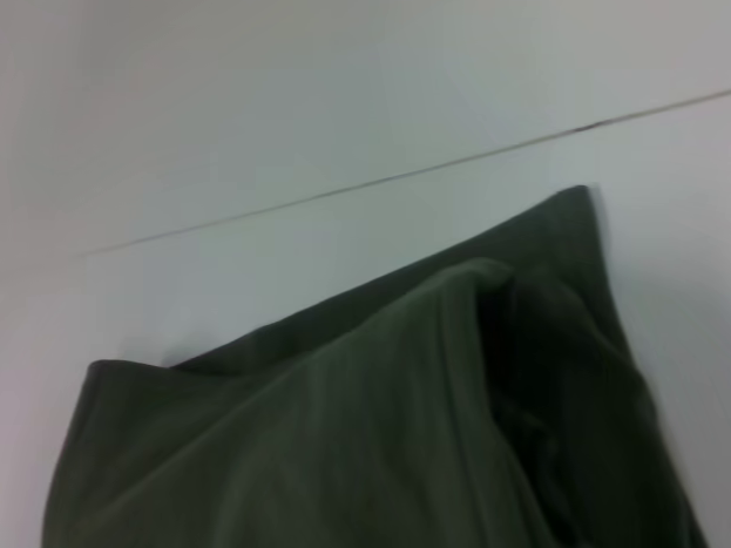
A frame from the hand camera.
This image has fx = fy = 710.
From this vantage point, how far off is point <674, 244>?
Answer:
Around 0.268 m.
Point <176, 112> is it farther from camera than point <710, 439>?
Answer:
Yes
distance from camera to point <45, 13>?
Answer:
0.723 m or so.
Which is farther from the spot the photo was taken from, point <679, 509> or point <640, 202>?
Answer:
Point <640, 202> sits farther back.
